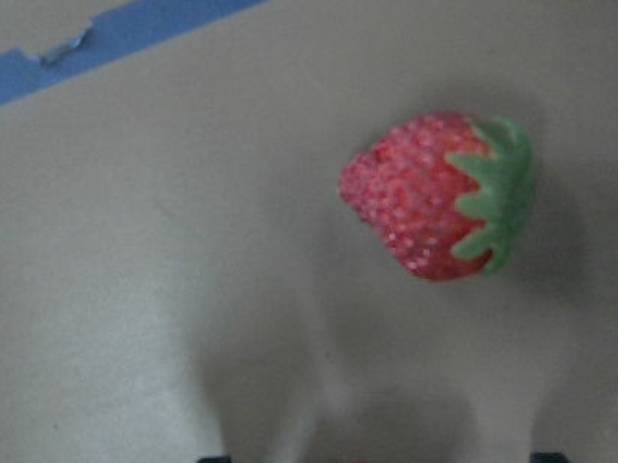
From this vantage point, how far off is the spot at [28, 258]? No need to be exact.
15cm

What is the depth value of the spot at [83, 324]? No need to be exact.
16cm

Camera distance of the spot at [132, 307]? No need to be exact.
15cm

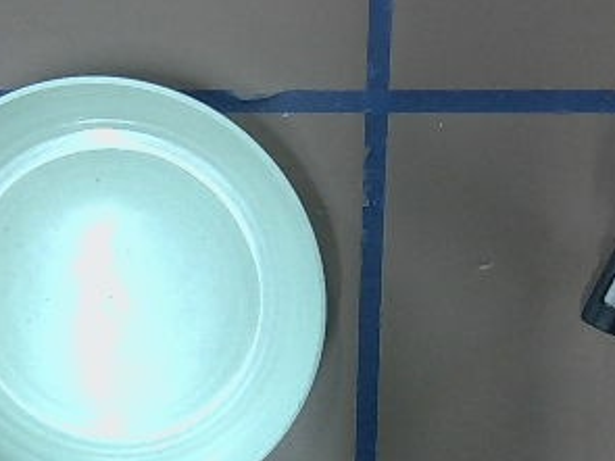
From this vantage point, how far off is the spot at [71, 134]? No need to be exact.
42cm

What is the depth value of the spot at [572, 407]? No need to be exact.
45cm

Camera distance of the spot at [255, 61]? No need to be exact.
43cm

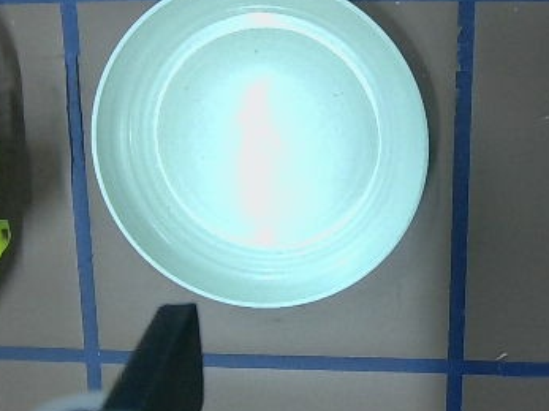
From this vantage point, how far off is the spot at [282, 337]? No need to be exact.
49cm

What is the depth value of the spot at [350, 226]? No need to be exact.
45cm

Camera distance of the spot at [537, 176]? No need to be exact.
43cm

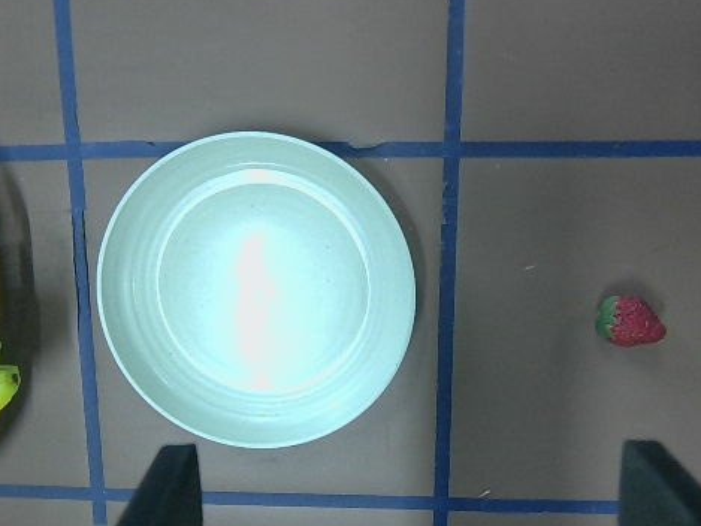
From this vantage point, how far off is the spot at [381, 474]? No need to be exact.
46cm

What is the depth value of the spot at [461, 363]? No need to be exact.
45cm

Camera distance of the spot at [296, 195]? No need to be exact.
43cm

